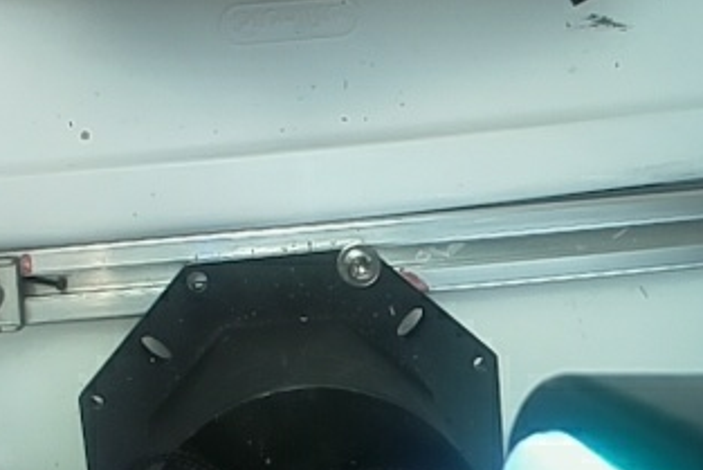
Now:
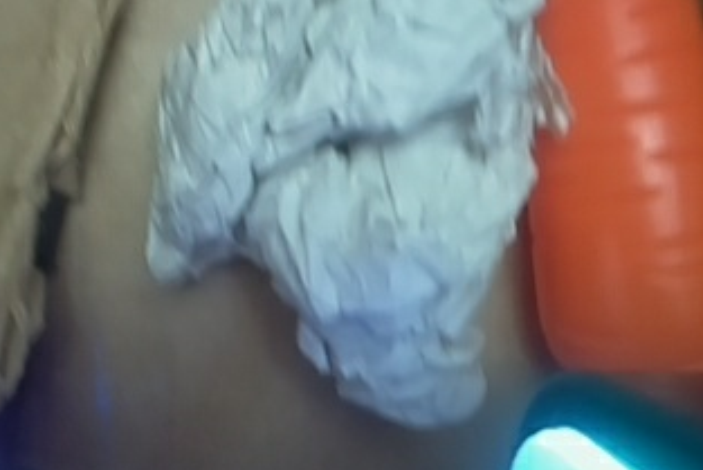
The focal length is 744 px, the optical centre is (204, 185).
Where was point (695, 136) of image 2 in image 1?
out of view
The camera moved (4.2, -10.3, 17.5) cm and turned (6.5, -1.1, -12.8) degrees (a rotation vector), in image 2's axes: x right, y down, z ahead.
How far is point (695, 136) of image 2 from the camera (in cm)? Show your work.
In image 1: out of view, so can't triangulate
Depth ≈ 9.1 cm
